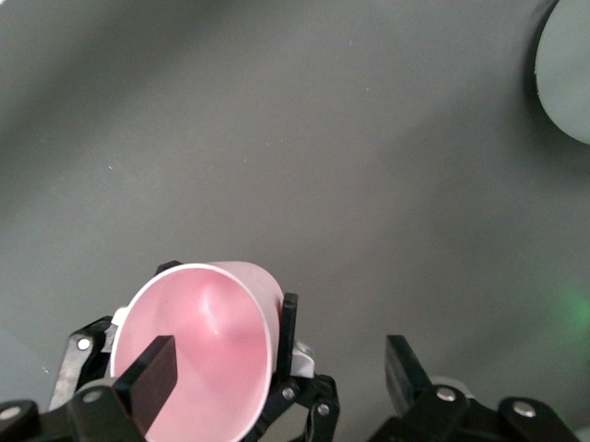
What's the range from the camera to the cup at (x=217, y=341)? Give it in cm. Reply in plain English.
The cup at (x=217, y=341) lies at roughly 21.8 centimetres from the camera.
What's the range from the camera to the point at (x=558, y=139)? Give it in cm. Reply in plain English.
The point at (x=558, y=139) lies at roughly 52.4 centimetres from the camera.
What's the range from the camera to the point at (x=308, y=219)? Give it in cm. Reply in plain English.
The point at (x=308, y=219) lies at roughly 57.2 centimetres from the camera.
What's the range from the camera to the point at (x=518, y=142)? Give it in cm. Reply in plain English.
The point at (x=518, y=142) lies at roughly 52.7 centimetres from the camera.
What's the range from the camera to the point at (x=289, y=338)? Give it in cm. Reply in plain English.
The point at (x=289, y=338) lies at roughly 17.5 centimetres from the camera.
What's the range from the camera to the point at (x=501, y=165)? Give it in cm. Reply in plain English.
The point at (x=501, y=165) lies at roughly 53.8 centimetres from the camera.
